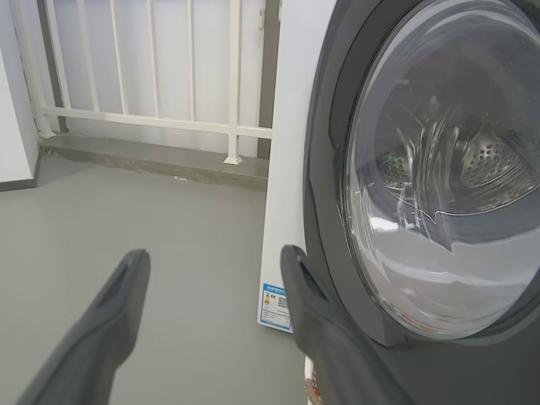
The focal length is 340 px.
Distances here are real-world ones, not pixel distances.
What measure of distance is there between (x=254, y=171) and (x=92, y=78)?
2.697ft

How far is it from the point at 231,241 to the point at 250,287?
0.691ft

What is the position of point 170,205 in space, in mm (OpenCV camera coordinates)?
(-368, 11, 1236)

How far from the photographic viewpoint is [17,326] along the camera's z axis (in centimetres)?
69.0

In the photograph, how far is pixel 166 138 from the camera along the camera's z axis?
1.546 metres

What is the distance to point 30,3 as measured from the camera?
1.339m

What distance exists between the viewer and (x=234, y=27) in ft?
3.708

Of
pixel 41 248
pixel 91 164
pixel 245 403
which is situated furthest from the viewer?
pixel 91 164

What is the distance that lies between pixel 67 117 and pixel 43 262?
1.039 metres

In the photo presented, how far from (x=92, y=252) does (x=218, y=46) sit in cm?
84.1

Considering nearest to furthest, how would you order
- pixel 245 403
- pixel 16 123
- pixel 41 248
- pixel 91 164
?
pixel 245 403, pixel 41 248, pixel 16 123, pixel 91 164

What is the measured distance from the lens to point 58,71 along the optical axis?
144.8 centimetres

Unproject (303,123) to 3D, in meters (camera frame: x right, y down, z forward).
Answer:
(0.048, -0.116, 0.519)

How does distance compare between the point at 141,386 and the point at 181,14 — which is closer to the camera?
the point at 141,386

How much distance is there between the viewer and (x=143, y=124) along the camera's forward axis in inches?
56.60

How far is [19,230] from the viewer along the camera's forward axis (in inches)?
40.14

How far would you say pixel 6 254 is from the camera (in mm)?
909

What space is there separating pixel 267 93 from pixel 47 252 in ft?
2.951

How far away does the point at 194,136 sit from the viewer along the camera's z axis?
149.9 cm

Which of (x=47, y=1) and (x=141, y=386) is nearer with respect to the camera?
(x=141, y=386)

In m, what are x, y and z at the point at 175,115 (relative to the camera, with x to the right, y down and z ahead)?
(-0.400, -0.367, 1.410)

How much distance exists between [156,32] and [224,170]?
1.956 ft
